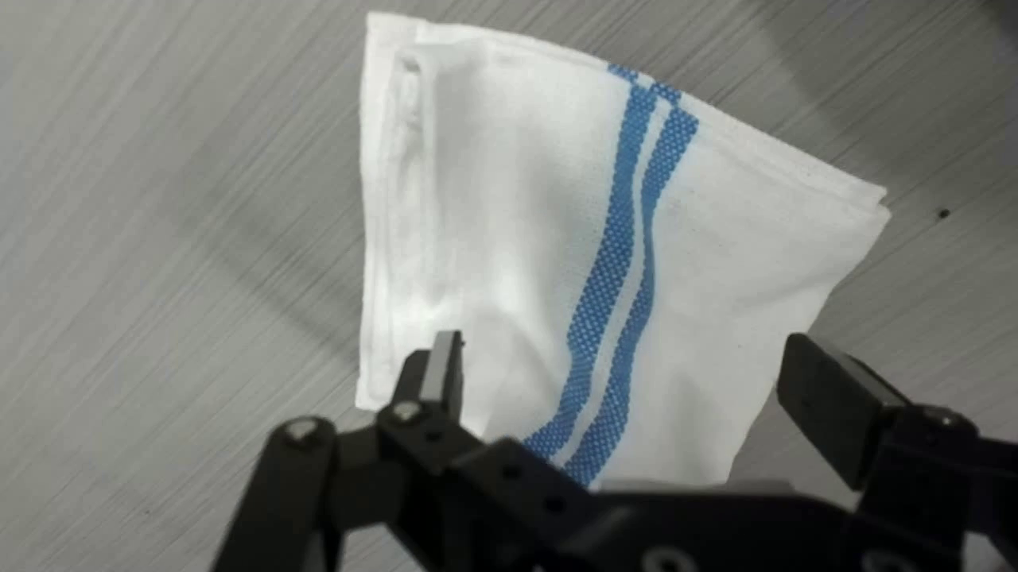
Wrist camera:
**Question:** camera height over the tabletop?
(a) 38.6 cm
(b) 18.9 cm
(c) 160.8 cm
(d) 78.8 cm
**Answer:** (b)

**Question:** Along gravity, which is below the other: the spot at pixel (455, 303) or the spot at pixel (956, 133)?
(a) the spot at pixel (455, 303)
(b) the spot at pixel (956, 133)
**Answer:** (b)

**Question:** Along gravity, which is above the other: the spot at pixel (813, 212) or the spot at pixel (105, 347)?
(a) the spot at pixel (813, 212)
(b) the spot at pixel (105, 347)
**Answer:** (a)

